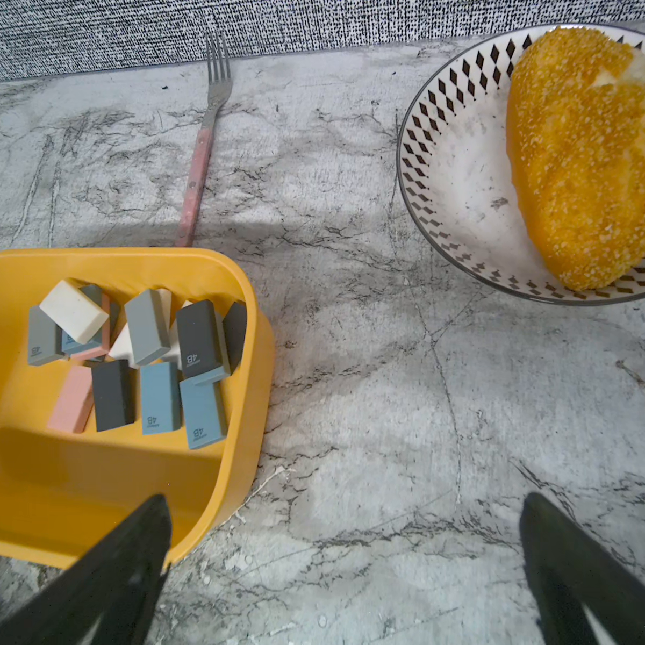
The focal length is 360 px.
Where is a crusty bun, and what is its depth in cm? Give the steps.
Pixel: (601, 113)
Opposite edges: (588, 288), (608, 37)
Apparent span = sqrt((608 - 588)^2 + (288 - 37)^2) = 252 px
Real span: about 13.7 cm
Depth = focal length * real span / apparent span = 360 * 13.7 / 252 = 19.6 cm
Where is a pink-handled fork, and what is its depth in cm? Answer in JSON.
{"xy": [221, 84], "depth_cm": 37.6}
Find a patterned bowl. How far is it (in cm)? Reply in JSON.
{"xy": [453, 162], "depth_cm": 27.7}
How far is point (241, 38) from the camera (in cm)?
36.2
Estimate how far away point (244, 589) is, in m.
0.215
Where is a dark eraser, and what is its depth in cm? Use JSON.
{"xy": [113, 374], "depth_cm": 26.1}
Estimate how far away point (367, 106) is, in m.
0.327
